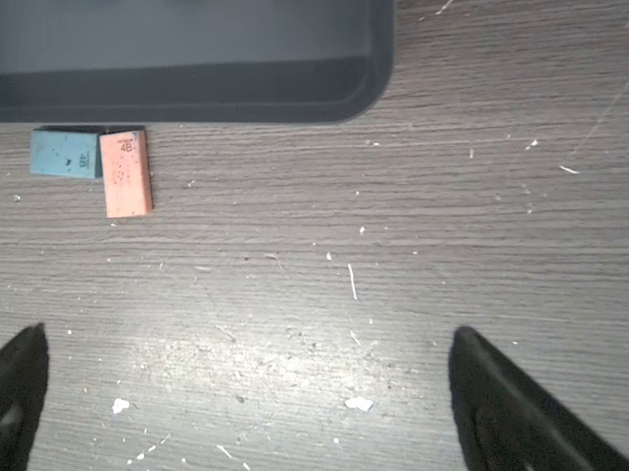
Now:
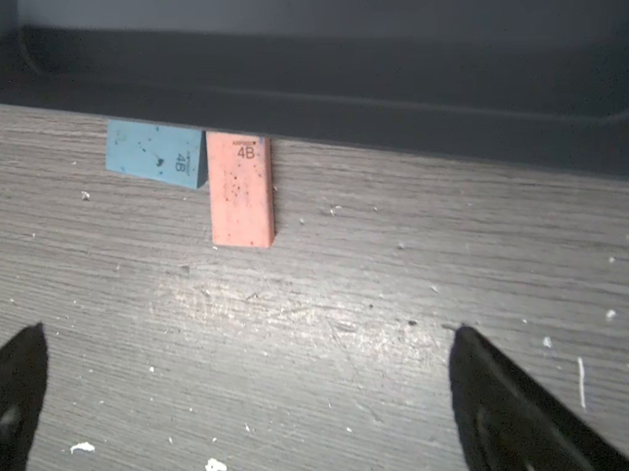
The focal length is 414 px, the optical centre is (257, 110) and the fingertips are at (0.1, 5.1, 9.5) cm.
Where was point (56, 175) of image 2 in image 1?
out of view
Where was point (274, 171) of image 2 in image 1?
[149, 161]
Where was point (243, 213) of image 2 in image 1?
[126, 191]
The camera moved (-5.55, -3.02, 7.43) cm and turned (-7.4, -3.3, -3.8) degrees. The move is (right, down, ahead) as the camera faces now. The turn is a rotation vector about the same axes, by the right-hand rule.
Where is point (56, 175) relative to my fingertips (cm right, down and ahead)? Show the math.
Same point in image 1: out of view, so can't triangulate
Depth by eye ≈ 20.1 cm
Right of the camera ≈ -9.7 cm
Down from the camera ≈ 2.9 cm
Offset = (right, down, depth) - fingertips = (-9.7, 2.9, 20.1) - (0.1, 5.1, 9.5) = (-9.8, -2.2, 10.6) cm
Between the fingers? no
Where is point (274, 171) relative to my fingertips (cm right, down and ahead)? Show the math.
Same point in image 1: (149, 161)
Lens distortion: small
With the camera's turn undone = (149, 161) rotated by (7.4, 3.3, 3.8) degrees = (173, 101)
Disparity in x = 173 - 274 = -101 px
Pixels from centre = 173 - 257 = -84 px
Depth = (focal length * move right - pixels from centre * move ahead) / disparity = (414 * (-5.55) - (-84) * 7.43) / (-101) = (-2297.7 - (-624.12)) / (-101) = -1673.58 / (-101) = 16.6 cm
Right of the camera = (x - centre x) * depth / focal length = (274 - 257) * 16.6 / 414 = 0.7 cm
Down from the camera = (y - centre y) * depth / focal length = (171 - 110) * 16.6 / 414 = 2.4 cm
Offset = (right, down, depth) - fingertips = (0.7, 2.4, 16.6) - (0.1, 5.1, 9.5) = (0.6, -2.7, 7.1) cm
Between the fingers? no
